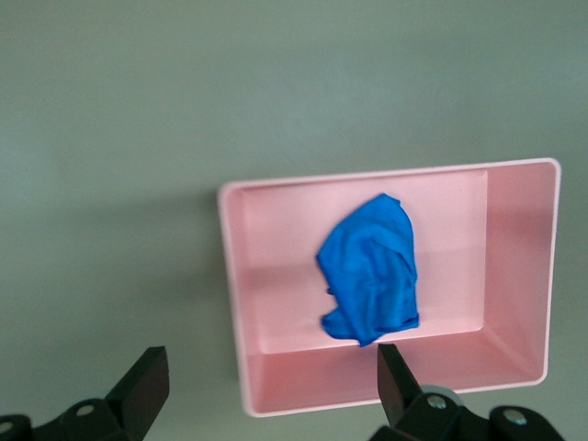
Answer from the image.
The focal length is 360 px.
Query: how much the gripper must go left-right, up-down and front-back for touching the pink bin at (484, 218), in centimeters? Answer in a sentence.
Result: Shift 24.7 centimeters to the right, 3.2 centimeters up and 27.7 centimeters forward.
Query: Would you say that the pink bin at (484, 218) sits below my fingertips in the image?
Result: No.
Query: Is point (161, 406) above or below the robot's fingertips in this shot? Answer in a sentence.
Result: In the shot, point (161, 406) is below the robot's fingertips.
